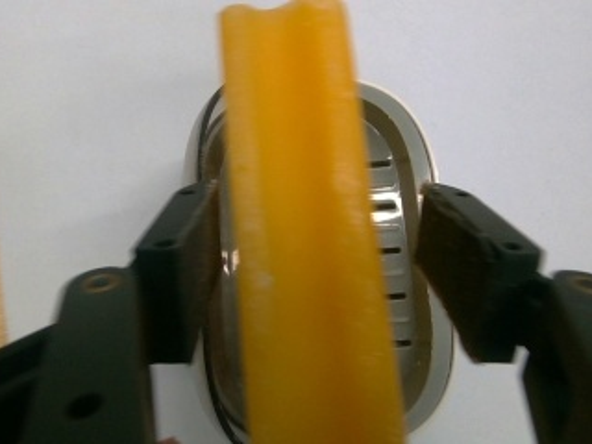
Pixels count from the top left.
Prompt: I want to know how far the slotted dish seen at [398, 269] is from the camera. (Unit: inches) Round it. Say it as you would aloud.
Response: five inches

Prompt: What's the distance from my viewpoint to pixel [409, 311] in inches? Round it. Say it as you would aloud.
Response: five inches

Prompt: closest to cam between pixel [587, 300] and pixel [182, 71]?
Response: pixel [587, 300]

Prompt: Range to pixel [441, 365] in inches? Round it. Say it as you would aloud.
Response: five inches

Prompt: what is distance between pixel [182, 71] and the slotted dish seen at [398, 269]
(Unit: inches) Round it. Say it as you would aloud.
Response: five inches

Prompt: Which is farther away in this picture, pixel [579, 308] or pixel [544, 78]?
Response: pixel [544, 78]

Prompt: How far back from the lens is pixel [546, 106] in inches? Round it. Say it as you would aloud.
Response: eight inches

